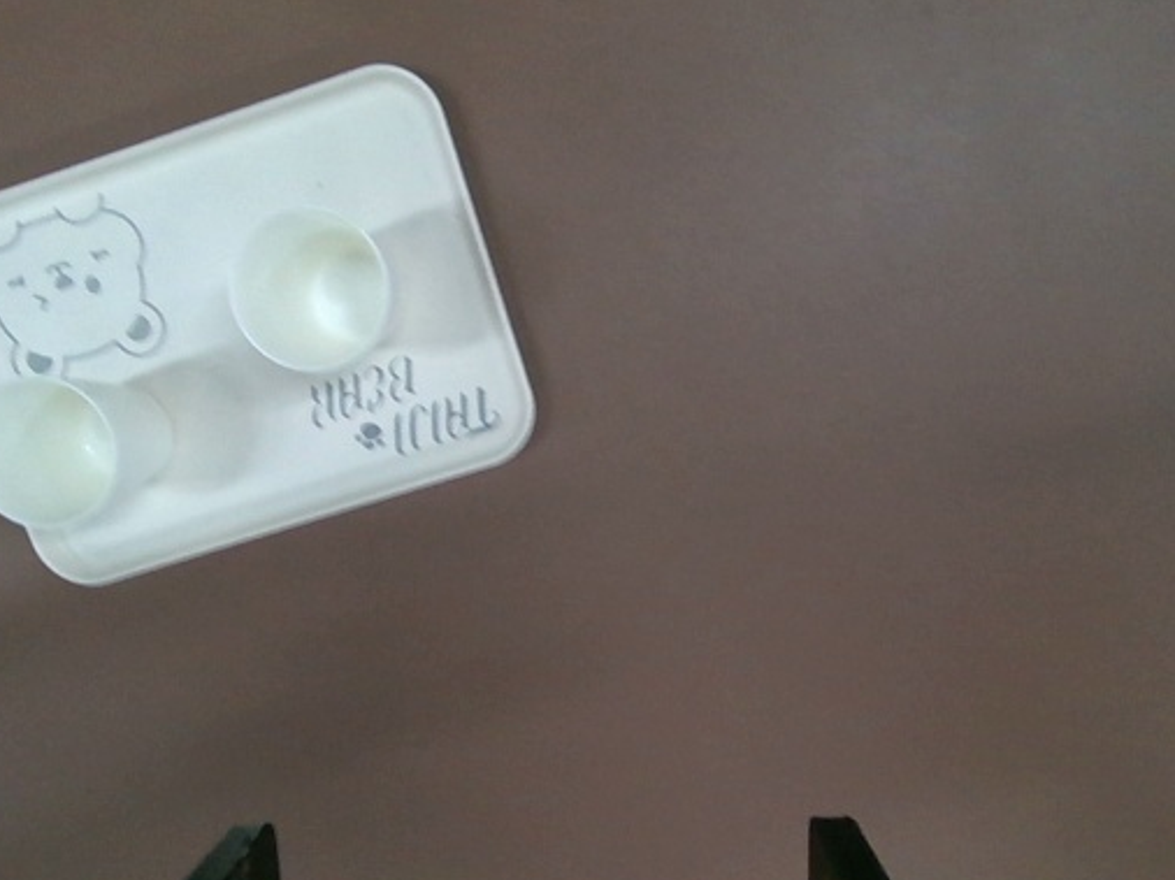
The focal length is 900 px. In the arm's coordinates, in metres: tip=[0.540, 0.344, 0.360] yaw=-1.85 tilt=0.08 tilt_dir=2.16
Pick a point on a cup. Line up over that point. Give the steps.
Cup: at (54, 449)
Spot straight below the gripper: (613, 500)
Offset right in the picture ~ -0.287 m
Offset up in the picture ~ 0.040 m
Picture right, in the arm's axes = (cos(yaw), sin(yaw)) = (cos(-1.85), sin(-1.85)) = (-0.276, -0.961)
Picture up, in the arm's axes = (-sin(yaw), cos(yaw)) = (0.961, -0.276)
Move = offset right * picture right + offset up * picture up = -0.287 * (-0.276, -0.961) + 0.040 * (0.961, -0.276) = (0.118, 0.265) m
Goal = tip + move = (0.540, 0.344) + (0.118, 0.265) = (0.658, 0.609) m
Distance to move = sqrt(0.118**2 + 0.265**2) = 0.290 m
Lined up before the move (within 0.02 m)? 0.290 >= 0.02, so no
